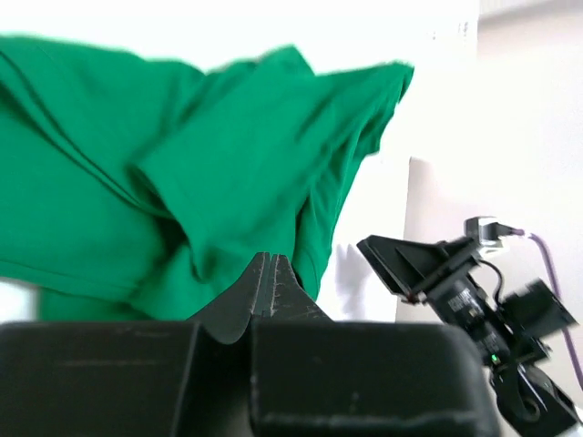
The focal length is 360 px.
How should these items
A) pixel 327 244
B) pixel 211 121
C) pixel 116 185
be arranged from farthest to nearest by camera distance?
pixel 327 244 > pixel 211 121 > pixel 116 185

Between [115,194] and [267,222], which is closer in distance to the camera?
[115,194]

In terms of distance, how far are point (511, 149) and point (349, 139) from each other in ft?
1.692

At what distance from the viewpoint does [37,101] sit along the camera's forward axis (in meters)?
0.154

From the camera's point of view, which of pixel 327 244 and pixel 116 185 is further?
pixel 327 244

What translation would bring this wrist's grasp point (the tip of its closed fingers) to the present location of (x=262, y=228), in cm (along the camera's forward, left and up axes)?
(12.5, 1.1, 1.1)

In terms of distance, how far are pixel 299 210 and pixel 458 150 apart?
55.9 centimetres

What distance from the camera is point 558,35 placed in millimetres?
670

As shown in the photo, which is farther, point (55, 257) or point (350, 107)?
point (350, 107)

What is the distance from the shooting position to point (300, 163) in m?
0.316

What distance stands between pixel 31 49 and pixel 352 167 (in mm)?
294

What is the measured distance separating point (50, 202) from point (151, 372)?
0.167 m

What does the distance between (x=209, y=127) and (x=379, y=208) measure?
0.408m

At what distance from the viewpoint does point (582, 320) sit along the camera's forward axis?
1.988ft

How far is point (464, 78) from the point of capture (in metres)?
0.704

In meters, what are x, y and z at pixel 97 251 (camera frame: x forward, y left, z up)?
(0.185, 0.097, -0.016)

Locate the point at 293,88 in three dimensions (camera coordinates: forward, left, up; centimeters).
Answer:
(31.2, -0.8, 11.7)

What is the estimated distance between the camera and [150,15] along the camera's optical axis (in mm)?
204

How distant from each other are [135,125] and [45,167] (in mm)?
52

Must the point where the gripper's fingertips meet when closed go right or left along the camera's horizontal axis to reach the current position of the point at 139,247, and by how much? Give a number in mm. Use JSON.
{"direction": "left", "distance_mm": 78}

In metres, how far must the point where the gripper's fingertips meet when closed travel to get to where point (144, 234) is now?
0.096

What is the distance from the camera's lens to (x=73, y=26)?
16.9cm

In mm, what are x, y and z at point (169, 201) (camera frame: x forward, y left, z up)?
(204, 66, 12)

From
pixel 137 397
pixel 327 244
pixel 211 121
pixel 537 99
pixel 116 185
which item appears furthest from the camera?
pixel 537 99

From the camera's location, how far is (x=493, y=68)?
0.718m

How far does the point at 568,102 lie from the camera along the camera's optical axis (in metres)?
0.652

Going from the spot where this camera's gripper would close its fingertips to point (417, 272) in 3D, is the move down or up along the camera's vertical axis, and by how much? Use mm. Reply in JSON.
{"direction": "down", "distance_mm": 43}
